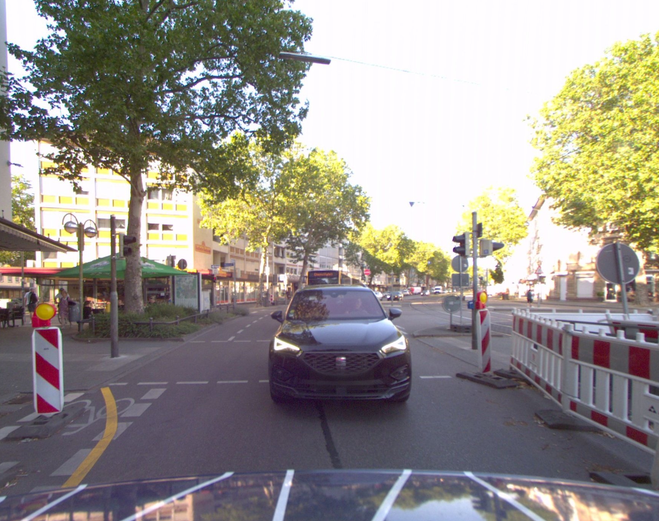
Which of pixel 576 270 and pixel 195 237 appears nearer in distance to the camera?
pixel 195 237

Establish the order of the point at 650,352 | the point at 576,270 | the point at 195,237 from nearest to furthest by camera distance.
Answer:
the point at 650,352 < the point at 195,237 < the point at 576,270

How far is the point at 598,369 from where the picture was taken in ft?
11.6

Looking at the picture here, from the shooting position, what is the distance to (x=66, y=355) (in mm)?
8111

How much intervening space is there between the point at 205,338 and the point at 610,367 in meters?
10.7

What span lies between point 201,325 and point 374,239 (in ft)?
212

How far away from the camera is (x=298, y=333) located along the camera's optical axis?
489 cm

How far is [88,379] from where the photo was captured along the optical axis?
6036mm

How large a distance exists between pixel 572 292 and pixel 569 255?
453 cm

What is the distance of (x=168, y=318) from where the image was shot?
11638mm

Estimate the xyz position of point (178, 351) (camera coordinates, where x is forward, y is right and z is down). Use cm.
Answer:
(917, -436, 256)

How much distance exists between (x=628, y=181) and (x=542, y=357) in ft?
96.5

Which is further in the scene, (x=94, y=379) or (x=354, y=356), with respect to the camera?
(x=94, y=379)

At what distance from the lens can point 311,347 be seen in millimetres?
4129

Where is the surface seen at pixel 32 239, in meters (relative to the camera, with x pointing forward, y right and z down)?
(11.85, -11.15, -0.83)

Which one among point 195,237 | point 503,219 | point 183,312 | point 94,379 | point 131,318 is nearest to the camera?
point 94,379

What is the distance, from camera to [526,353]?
17.7 feet

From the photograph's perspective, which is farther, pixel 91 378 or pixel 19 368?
pixel 91 378

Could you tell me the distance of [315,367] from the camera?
373 centimetres

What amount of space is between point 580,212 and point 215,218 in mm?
29665

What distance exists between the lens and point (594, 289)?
44.2 meters

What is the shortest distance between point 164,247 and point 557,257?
155ft

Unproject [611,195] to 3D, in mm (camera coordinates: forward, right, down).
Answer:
(27898, 19707, -4453)
